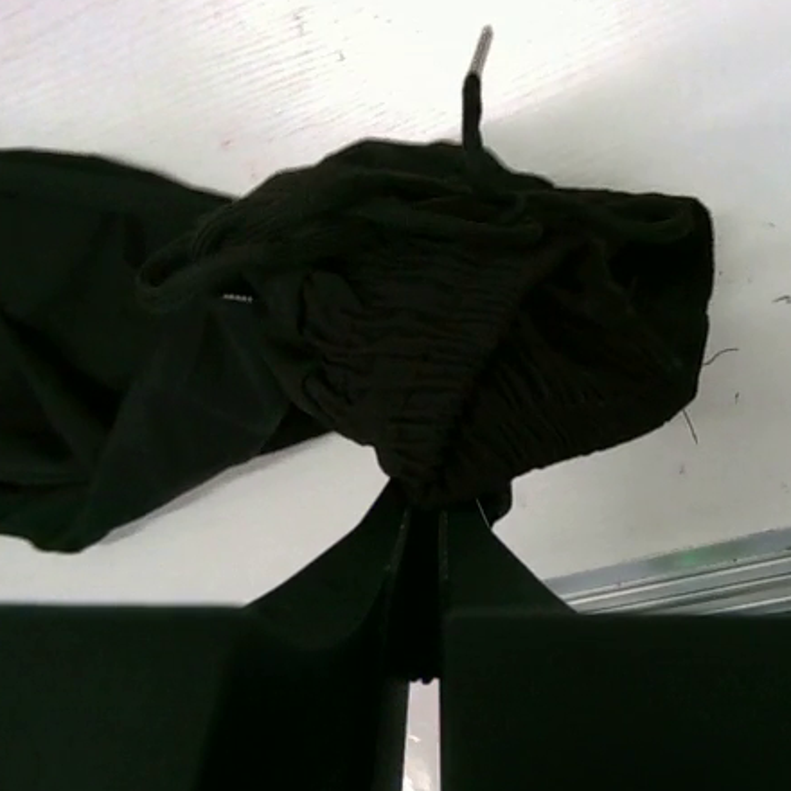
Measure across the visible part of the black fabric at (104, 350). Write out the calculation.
Physical size ≈ 22.2 cm
Opposite edges: (104, 160), (104, 534)
Size in pixels = 534 - 160 = 374 px
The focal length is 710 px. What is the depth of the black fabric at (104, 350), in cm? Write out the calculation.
Depth = focal length * physical size / size in pixels = 710 * 22.2 / 374 = 42.1 cm
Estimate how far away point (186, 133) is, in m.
0.367
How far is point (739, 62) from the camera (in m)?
0.314
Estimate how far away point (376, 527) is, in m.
0.106
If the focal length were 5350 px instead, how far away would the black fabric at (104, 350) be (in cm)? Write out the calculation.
Depth = focal length * physical size / size in pixels = 5350 * 22.2 / 374 = 317.6 cm
